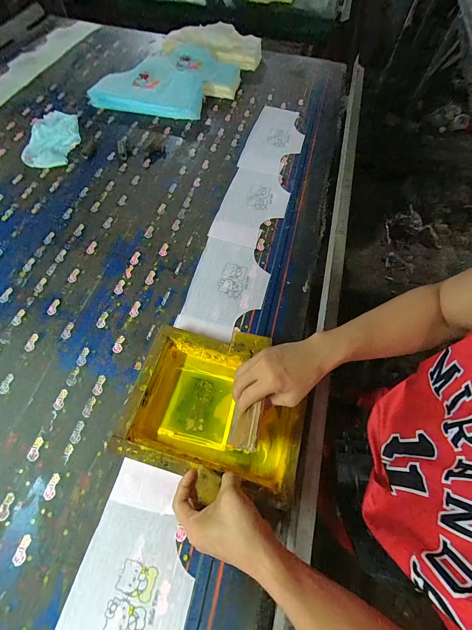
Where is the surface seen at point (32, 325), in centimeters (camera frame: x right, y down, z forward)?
(-38.3, 1.9, 51.5)

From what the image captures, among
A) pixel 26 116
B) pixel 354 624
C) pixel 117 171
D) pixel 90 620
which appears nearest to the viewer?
pixel 354 624

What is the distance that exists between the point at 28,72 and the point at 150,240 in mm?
885

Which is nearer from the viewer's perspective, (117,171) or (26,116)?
(117,171)

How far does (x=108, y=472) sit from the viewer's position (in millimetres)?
417

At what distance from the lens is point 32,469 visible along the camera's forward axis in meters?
0.42

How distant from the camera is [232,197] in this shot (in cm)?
67.4

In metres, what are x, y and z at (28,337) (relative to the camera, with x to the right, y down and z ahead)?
(-0.383, 0.042, 0.505)

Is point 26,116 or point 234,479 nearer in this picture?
point 234,479

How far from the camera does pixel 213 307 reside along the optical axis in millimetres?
545

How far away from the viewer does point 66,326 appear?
514 millimetres

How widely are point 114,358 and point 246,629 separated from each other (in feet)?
1.41

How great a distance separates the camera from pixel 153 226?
2.063 ft

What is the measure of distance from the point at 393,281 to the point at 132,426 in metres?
1.74

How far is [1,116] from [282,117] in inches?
32.78

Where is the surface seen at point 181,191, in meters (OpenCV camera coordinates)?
(-0.134, -0.305, 0.679)

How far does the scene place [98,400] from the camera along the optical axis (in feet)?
1.52

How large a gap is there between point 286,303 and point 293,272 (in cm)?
8.6

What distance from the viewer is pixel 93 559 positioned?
37.4 centimetres

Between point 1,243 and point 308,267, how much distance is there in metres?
0.67

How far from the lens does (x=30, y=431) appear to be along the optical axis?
43.8cm

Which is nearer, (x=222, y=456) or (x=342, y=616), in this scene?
(x=342, y=616)

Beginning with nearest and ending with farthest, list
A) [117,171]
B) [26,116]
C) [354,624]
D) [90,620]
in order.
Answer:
[354,624]
[90,620]
[117,171]
[26,116]
